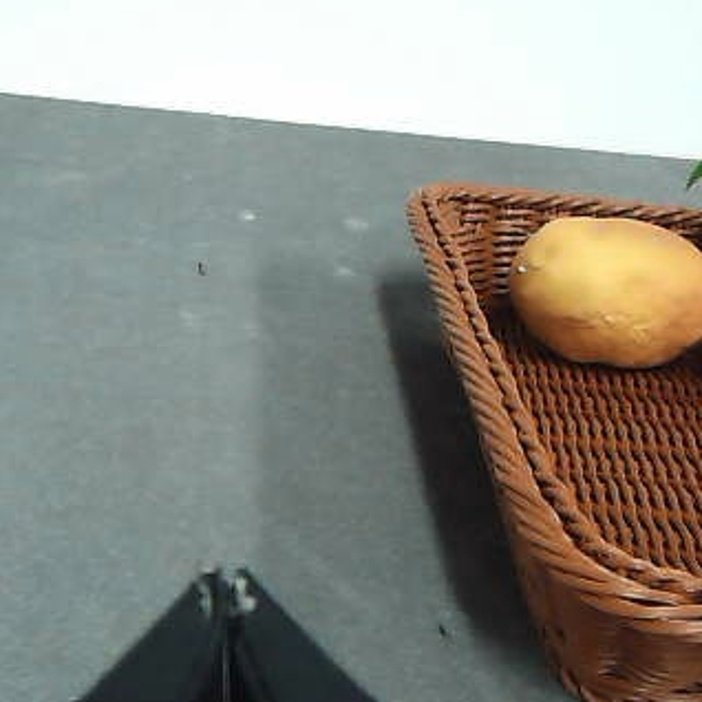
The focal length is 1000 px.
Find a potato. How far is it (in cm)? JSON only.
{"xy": [610, 290], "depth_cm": 40.1}
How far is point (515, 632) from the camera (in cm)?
30.9
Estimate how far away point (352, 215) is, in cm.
59.3
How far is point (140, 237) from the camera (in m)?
0.529
